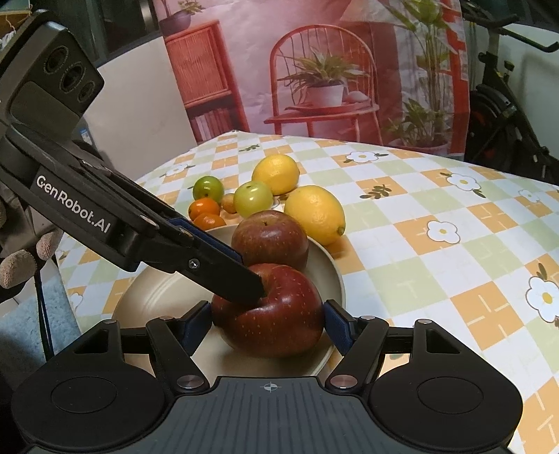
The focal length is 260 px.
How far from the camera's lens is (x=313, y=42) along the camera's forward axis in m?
0.709

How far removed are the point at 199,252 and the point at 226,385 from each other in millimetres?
68

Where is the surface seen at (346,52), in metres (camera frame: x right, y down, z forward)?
(0.287, -0.698, 0.728)

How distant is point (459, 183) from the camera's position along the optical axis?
29.3 cm

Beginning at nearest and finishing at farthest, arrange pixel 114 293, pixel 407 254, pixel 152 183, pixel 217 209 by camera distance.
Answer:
1. pixel 407 254
2. pixel 114 293
3. pixel 217 209
4. pixel 152 183

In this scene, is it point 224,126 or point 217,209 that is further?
point 224,126

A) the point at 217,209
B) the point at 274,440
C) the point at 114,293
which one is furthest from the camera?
the point at 217,209

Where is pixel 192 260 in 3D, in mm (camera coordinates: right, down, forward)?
(-33, 7, 111)

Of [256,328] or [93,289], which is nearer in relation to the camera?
[256,328]

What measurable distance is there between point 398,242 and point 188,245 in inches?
8.10

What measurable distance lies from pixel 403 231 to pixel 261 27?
0.862 metres

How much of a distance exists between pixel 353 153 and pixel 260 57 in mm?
612

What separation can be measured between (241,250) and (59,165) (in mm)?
143

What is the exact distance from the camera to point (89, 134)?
3.545 ft

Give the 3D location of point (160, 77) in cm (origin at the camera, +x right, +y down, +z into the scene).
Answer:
(-51.5, -80.2, 98.5)

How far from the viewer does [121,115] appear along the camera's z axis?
42.29 inches

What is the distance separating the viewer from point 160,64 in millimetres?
943

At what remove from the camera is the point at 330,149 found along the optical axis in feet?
1.511

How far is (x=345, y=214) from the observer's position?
288mm

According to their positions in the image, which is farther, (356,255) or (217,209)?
(217,209)

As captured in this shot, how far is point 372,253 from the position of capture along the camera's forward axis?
0.760 feet

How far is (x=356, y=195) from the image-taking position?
0.316m

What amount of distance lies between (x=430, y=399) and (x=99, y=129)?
61.35 inches
